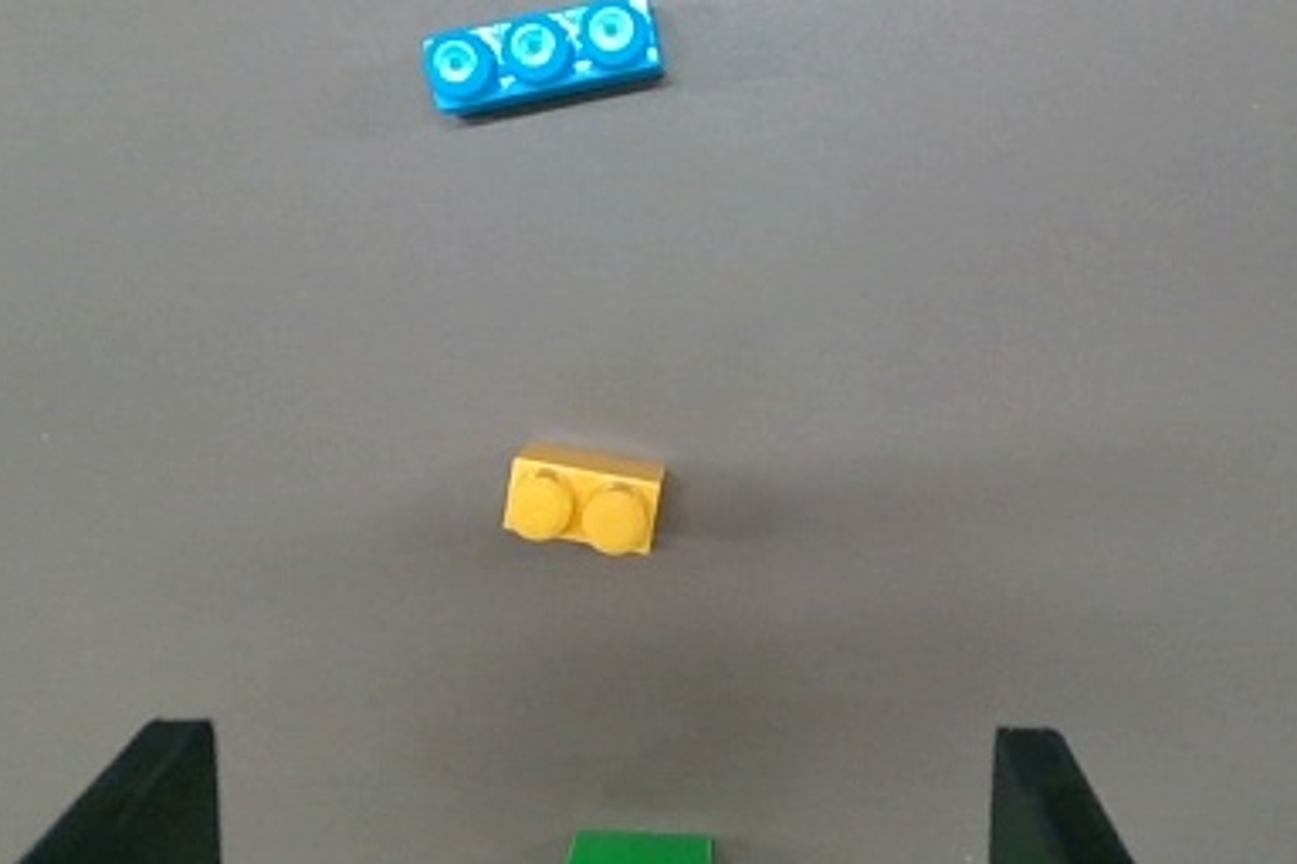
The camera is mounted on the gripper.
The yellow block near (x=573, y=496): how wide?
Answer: ~0.039 m.
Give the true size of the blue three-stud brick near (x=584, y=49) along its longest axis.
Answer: ~0.095 m.
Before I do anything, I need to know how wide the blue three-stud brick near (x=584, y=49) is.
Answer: ~0.036 m.
